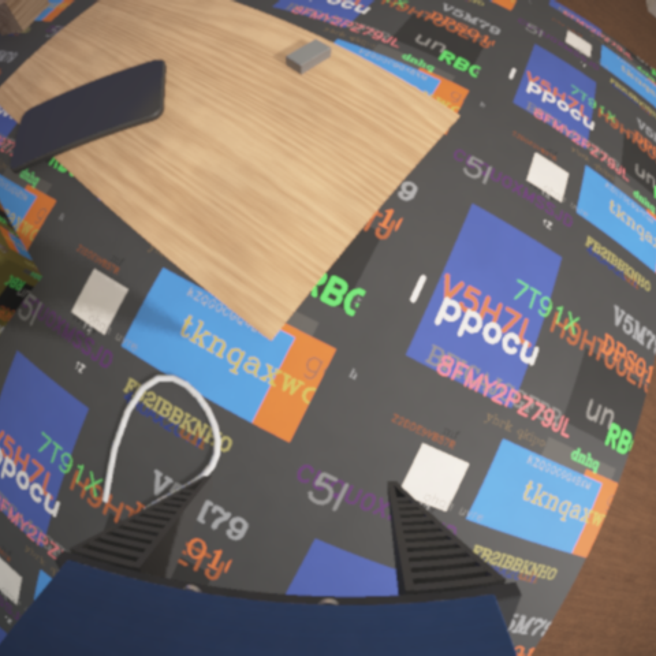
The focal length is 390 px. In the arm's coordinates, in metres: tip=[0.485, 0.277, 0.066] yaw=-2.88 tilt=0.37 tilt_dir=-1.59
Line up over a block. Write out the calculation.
Block: at (308, 56)
Going straight down, the gripper lands at: (303, 453)
Error right in the picture ≈ -0.008 m
Error up in the picture ≈ 0.303 m
Picture right, in the arm's axes = (cos(yaw), sin(yaw)) = (cos(-2.88), sin(-2.88)) = (-0.966, -0.259)
Picture up, in the arm's axes = (-sin(yaw), cos(yaw)) = (0.259, -0.966)
Move = error right × picture right + error up × picture up = -0.008 × (-0.966, -0.259) + 0.303 × (0.259, -0.966) = (0.086, -0.291) m
Target = tip + move = (0.485, 0.277) + (0.086, -0.291) = (0.571, -0.014) m
Length of the move = √(0.086² + (-0.291)²) = 0.303 m
Lined up already (within 0.02 m)? 0.303 ≥ 0.02, so no
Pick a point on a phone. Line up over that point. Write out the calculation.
Phone: at (90, 114)
Going straight down, the gripper lands at: (303, 453)
Error right in the picture ≈ -0.195 m
Error up in the picture ≈ 0.259 m
Picture right, in the arm's axes = (cos(yaw), sin(yaw)) = (cos(-2.88), sin(-2.88)) = (-0.966, -0.259)
Picture up, in the arm's axes = (-sin(yaw), cos(yaw)) = (0.259, -0.966)
Move = error right × picture right + error up × picture up = -0.195 × (-0.966, -0.259) + 0.259 × (0.259, -0.966) = (0.255, -0.200) m
Target = tip + move = (0.485, 0.277) + (0.255, -0.200) = (0.740, 0.077) m
Length of the move = √(0.255² + (-0.200)²) = 0.324 m
Lined up already (within 0.02 m)? 0.324 ≥ 0.02, so no
